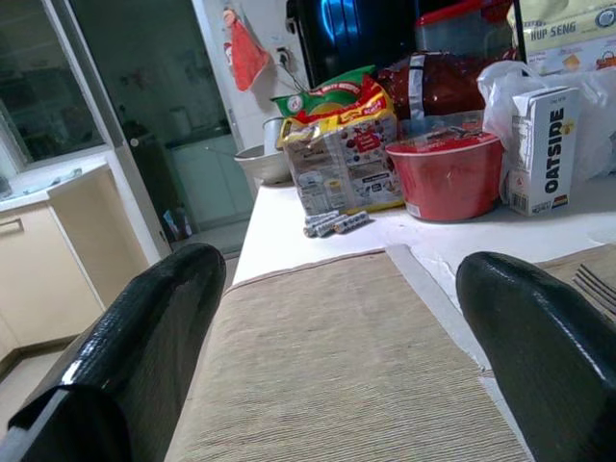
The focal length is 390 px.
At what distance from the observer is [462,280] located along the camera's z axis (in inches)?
4.00

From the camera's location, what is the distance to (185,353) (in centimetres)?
7.8

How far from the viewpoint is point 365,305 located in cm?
31.6

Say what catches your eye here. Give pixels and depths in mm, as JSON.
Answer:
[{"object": "fork tines", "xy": [595, 283], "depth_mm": 272}]

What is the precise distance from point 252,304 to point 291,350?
8.7cm

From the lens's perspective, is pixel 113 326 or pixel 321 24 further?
pixel 321 24

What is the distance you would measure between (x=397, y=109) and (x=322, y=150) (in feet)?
0.399

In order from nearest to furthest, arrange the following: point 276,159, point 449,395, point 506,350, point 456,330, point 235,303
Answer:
1. point 506,350
2. point 449,395
3. point 456,330
4. point 235,303
5. point 276,159

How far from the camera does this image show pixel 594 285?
0.890ft

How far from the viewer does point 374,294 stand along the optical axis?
1.073 feet

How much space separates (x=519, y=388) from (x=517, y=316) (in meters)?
0.015

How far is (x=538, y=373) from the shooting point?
0.072 meters

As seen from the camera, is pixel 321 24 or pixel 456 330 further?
pixel 321 24

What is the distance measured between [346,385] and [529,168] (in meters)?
0.277

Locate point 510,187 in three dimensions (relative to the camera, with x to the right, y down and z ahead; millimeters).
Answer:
(206, -44, 403)

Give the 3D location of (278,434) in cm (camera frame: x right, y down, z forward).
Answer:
(-2.0, 11.7, 21.7)

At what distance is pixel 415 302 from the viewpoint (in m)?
0.303

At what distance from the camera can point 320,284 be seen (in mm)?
364
